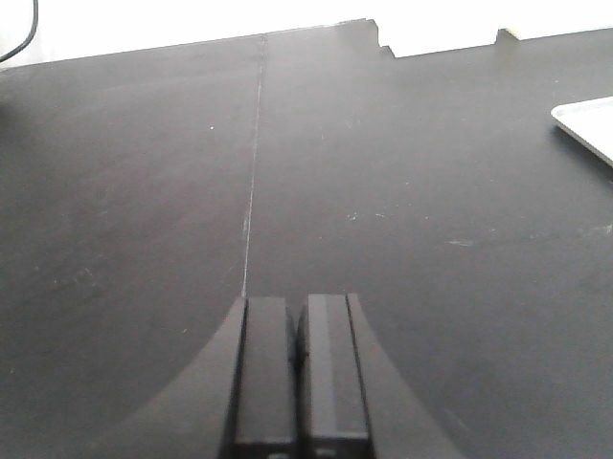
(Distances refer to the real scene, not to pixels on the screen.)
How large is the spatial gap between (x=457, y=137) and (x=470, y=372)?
24.6cm

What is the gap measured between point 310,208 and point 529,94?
0.272 metres

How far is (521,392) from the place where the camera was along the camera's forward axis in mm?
230

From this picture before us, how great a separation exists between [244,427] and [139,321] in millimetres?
242

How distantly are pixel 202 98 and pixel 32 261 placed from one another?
11.70 inches

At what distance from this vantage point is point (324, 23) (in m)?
0.774

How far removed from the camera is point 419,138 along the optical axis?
436 millimetres

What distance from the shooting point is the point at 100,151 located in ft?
1.630

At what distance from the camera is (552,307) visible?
267mm

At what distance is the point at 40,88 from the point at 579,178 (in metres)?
0.685

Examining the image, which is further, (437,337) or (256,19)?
(256,19)

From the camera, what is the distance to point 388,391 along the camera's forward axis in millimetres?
80

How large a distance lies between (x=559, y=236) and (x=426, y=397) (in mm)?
153

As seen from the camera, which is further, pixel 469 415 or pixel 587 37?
pixel 587 37

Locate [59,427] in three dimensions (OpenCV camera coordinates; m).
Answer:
(-0.122, 0.113, 0.245)

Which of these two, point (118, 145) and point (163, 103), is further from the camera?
point (163, 103)

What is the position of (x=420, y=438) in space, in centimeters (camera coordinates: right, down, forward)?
(1.8, 3.3, 6.8)

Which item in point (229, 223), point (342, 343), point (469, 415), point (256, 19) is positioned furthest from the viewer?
point (256, 19)

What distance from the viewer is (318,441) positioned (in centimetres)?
7.2

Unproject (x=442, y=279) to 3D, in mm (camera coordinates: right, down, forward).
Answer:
(91, 44, 294)

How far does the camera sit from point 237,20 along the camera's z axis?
2.533ft

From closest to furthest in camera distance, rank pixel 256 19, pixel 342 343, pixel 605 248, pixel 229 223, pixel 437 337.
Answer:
pixel 342 343
pixel 437 337
pixel 605 248
pixel 229 223
pixel 256 19

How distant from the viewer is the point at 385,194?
0.373 m
